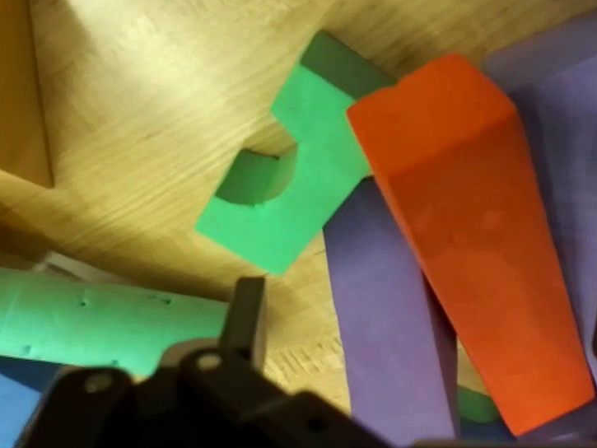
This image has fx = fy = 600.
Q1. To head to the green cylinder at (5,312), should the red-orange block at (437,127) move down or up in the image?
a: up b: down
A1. b

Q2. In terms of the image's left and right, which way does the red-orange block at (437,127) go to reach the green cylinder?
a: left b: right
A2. a

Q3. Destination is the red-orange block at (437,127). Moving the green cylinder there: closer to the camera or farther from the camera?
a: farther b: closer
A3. b

